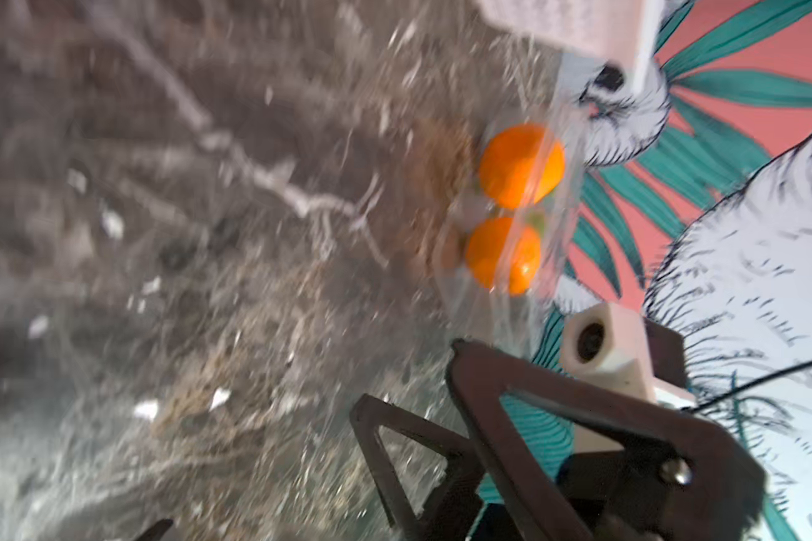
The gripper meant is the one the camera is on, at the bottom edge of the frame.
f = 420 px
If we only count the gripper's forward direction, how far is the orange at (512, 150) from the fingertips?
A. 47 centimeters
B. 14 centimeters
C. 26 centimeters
C

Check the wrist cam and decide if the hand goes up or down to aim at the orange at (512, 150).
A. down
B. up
B

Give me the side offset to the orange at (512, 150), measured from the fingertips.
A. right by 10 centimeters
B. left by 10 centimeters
A

